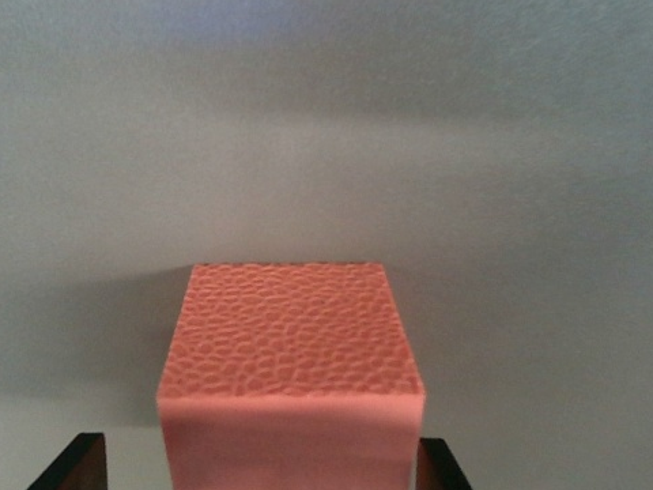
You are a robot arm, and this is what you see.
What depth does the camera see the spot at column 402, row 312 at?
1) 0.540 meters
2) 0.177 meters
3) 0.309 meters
2
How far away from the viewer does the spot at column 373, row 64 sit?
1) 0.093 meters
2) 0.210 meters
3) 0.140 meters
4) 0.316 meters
3
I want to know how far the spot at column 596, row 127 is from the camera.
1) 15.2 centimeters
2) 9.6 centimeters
1
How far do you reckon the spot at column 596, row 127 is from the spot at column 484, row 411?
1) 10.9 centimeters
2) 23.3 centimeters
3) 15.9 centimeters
1
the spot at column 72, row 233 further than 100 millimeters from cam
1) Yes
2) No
1
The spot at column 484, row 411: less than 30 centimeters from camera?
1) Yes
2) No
1
